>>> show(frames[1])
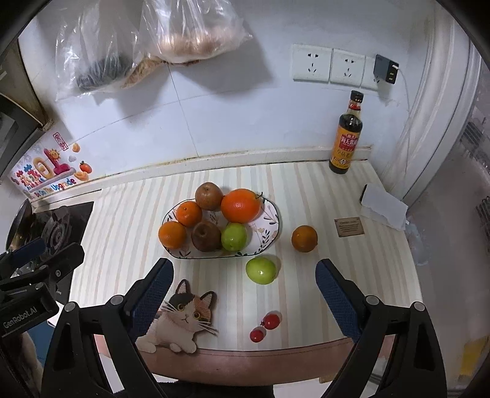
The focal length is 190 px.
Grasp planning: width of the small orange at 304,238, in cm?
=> That'd be about 5.4 cm.
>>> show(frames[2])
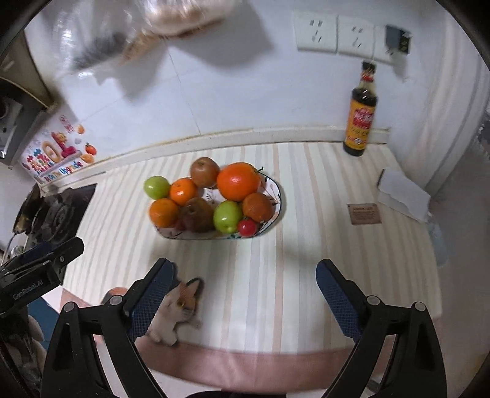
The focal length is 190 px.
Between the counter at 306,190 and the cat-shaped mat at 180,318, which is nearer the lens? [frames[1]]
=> Going with the cat-shaped mat.
